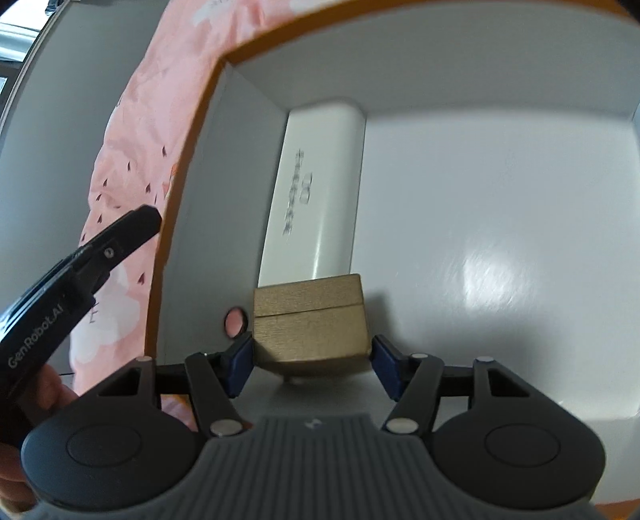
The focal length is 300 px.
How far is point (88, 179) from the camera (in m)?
0.98
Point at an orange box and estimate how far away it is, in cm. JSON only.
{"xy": [188, 168], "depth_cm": 16.9}
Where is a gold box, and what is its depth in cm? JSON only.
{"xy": [310, 328], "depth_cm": 13.6}
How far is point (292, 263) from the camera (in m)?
0.22
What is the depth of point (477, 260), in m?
0.18
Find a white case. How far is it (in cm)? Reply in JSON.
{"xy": [316, 192], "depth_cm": 21.8}
